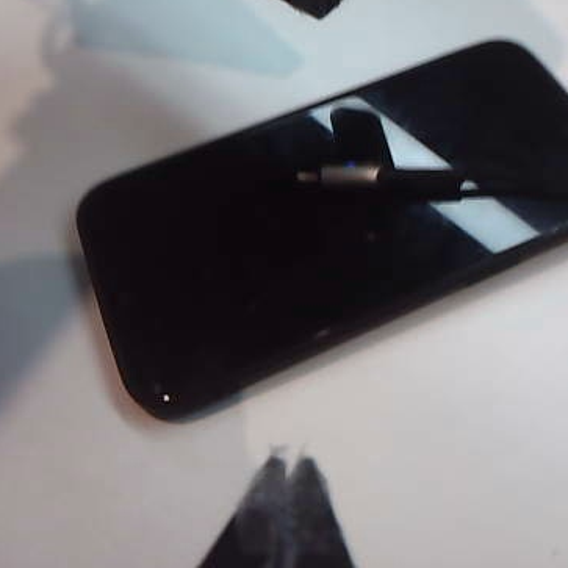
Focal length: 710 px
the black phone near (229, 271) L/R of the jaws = Left.
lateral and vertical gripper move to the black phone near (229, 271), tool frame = Left by 2.8 cm, down by 4.5 cm.
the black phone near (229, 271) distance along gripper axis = 9.9 cm.
